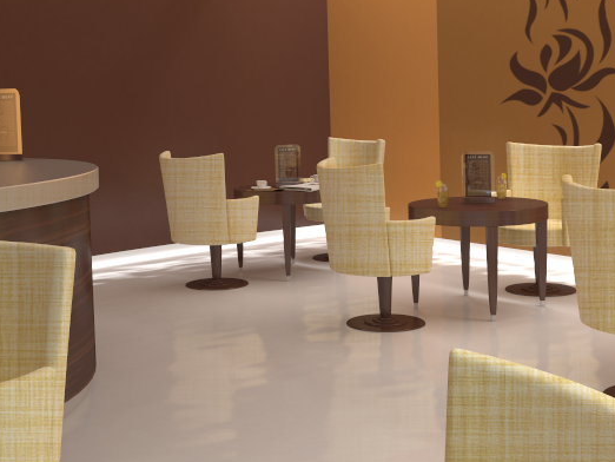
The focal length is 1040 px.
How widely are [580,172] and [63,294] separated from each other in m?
5.26

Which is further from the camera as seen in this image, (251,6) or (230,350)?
(251,6)

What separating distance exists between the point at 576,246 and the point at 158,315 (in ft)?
9.95

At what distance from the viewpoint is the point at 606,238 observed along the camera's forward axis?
15.2 ft

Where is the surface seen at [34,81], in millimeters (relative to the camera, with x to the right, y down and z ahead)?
(-2190, -1194, 8191)

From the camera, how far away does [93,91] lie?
8.65m

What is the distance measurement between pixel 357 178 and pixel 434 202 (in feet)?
3.60

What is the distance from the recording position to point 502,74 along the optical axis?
28.2 feet

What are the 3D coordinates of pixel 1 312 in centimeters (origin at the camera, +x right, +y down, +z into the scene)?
(-100, 27, 337)

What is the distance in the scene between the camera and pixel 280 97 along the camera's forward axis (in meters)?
10.0

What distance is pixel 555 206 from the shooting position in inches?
303

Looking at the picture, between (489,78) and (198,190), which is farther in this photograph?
(489,78)

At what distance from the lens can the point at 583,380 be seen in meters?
5.29

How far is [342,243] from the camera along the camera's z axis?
625 cm

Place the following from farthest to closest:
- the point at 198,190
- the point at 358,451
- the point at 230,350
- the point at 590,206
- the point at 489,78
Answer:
the point at 489,78 > the point at 198,190 > the point at 230,350 > the point at 590,206 > the point at 358,451

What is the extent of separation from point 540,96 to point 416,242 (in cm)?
270

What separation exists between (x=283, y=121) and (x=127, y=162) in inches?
70.7

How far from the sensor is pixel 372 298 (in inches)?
288

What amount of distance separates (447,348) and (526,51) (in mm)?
3355

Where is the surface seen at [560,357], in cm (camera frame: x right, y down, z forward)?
(132, 66, 571)

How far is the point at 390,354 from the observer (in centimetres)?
582

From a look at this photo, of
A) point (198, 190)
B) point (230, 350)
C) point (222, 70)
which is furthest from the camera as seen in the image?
point (222, 70)
